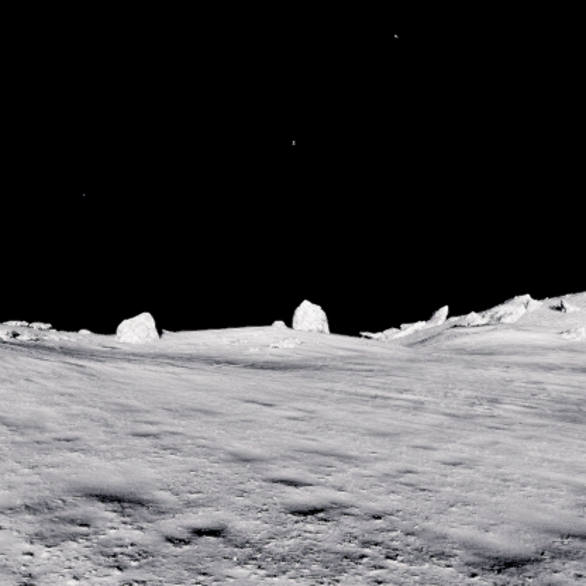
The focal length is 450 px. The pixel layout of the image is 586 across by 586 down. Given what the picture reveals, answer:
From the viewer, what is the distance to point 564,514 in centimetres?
630

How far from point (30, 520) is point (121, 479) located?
4.87 ft

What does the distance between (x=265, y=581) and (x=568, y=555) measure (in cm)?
347

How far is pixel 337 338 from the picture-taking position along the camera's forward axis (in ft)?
129

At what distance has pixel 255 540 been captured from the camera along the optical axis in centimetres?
473

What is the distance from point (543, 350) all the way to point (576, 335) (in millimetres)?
18056

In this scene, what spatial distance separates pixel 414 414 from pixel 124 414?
27.0 feet

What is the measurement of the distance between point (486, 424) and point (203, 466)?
9179mm

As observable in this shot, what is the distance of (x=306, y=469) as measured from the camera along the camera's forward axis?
734cm

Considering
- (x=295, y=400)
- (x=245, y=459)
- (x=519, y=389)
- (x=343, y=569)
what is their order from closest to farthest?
(x=343, y=569), (x=245, y=459), (x=295, y=400), (x=519, y=389)

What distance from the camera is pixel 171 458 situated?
7.24 m

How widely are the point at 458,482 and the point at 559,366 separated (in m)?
38.1

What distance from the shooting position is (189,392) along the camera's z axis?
1383cm

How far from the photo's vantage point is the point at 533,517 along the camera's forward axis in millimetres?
6092

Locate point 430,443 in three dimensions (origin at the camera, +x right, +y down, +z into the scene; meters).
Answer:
(3.07, 3.41, 10.09)

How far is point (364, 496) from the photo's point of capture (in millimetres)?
6366

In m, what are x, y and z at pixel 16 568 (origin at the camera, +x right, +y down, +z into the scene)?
(-2.38, 2.39, 3.79)

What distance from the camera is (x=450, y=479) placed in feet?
24.8

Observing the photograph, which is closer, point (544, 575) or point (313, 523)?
point (544, 575)

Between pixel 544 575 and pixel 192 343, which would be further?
pixel 192 343

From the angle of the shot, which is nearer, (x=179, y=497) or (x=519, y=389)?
(x=179, y=497)

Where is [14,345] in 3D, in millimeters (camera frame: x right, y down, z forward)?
(-11424, 2257, 18261)

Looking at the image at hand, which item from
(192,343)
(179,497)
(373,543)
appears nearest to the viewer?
(373,543)
